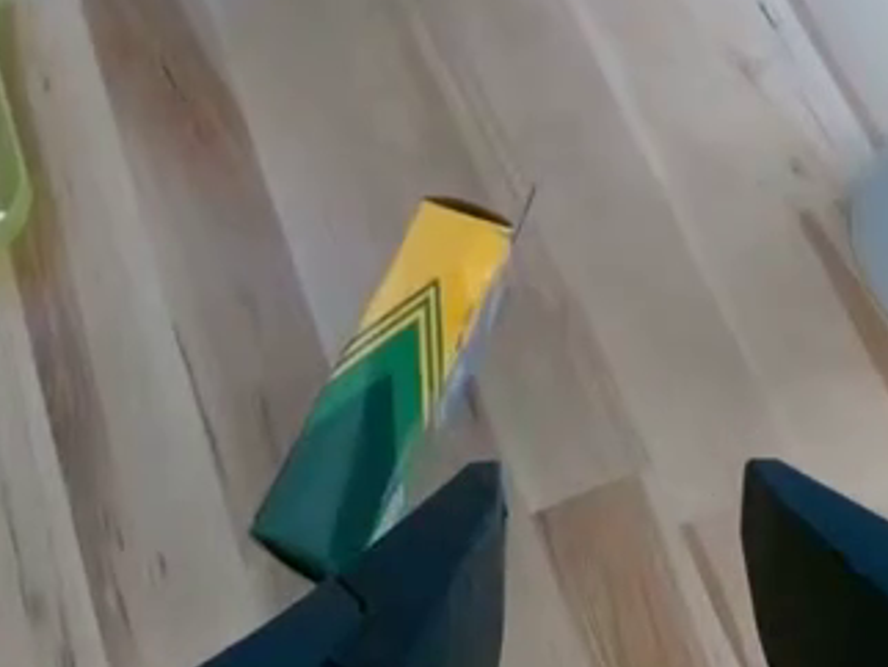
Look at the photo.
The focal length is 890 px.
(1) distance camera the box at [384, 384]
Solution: 0.219 m.
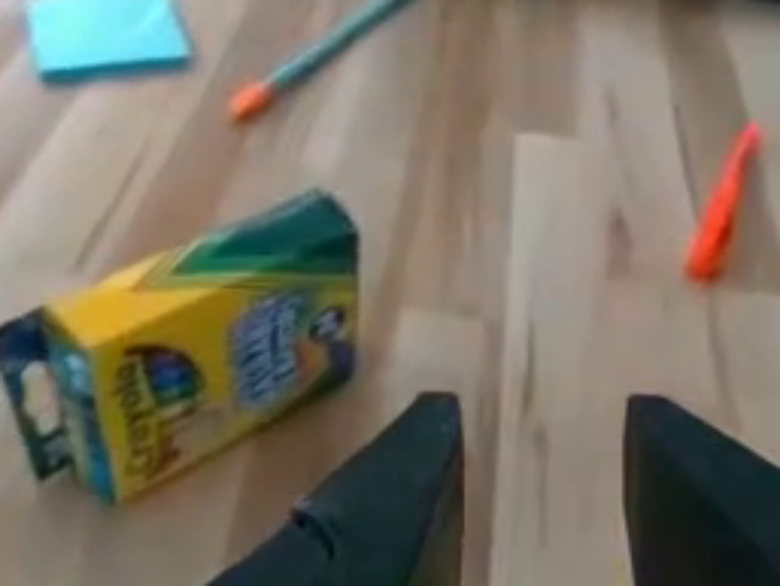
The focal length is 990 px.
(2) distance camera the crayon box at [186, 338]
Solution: 0.306 m.
